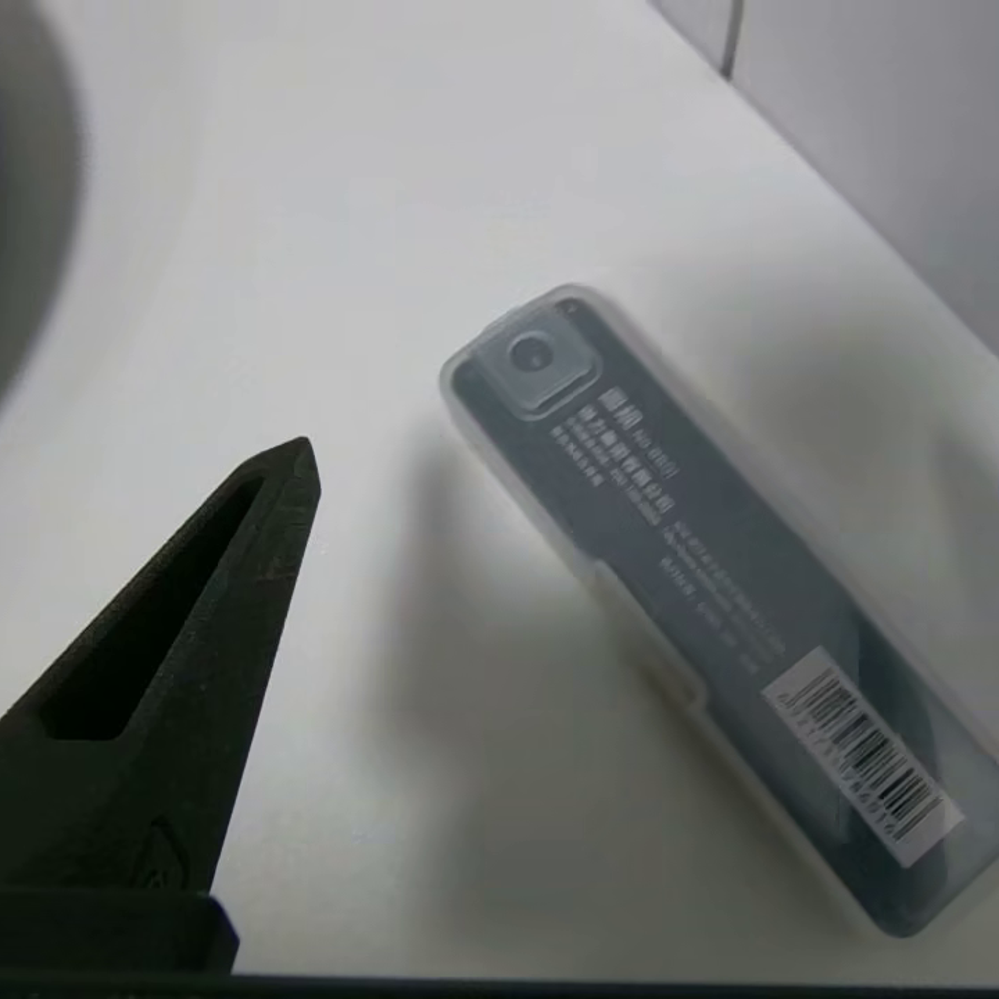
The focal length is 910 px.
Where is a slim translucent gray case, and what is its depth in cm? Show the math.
Position in the image: (798, 684)
Endpoints: (494, 325), (967, 881)
Apparent span = √((967 - 494)² + (881 - 325)²) = 730 px
Actual span ≈ 11.9 cm
Distance from the camera = focal length · actual span / apparent span = 910 · 11.9 / 730 = 14.8 cm
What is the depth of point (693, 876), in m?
0.162
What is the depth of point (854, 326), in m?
0.200
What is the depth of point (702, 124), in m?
0.223
